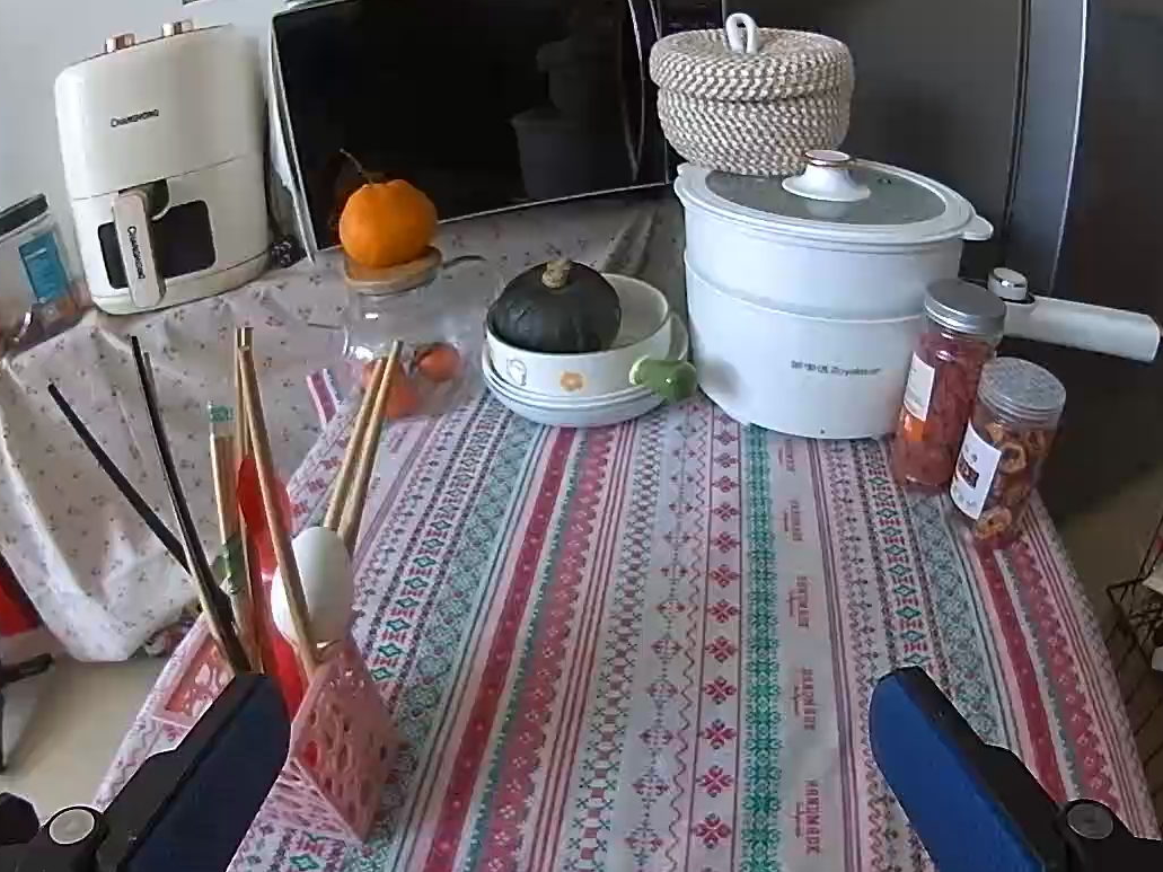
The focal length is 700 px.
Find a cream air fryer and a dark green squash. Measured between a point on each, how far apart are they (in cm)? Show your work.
Cream air fryer: at (161, 123), depth ≈ 51.9 cm
Dark green squash: at (563, 306), depth ≈ 51.6 cm
Offset in the image plane ≈ 44.7 cm
Depth offset = 51.9 − 51.6 = 0.3 cm
Distance = √(offset in the image plane² + depth offset²) = √(44.7² + 0.3²) = 44.7 cm
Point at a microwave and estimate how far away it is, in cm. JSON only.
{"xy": [487, 82], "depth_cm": 57.3}
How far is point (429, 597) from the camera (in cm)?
42.3
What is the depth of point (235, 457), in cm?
26.6
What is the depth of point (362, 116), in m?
0.55
